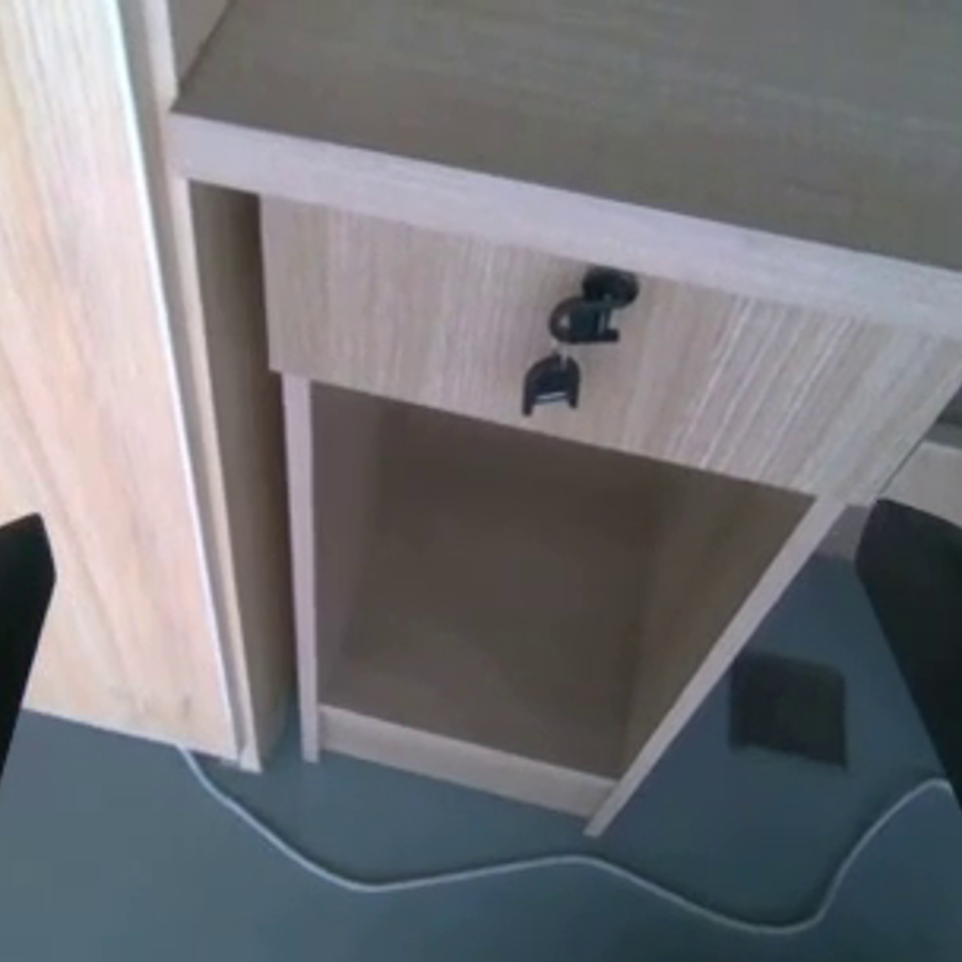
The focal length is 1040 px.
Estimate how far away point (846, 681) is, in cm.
110.1
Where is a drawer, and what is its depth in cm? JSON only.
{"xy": [751, 390], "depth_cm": 45.1}
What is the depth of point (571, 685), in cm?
92.3
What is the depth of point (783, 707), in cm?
108.2
